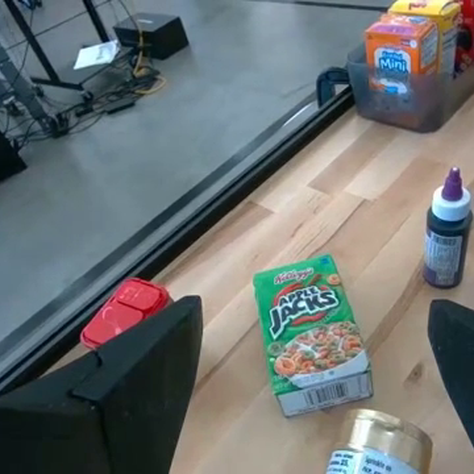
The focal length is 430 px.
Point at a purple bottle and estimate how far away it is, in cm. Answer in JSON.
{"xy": [447, 237], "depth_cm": 33.5}
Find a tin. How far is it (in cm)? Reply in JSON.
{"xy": [381, 445], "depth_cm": 24.8}
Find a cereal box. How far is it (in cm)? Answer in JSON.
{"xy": [311, 328], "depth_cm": 33.1}
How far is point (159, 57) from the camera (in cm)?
314.2
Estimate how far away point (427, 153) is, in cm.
51.5
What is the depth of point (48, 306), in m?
1.712
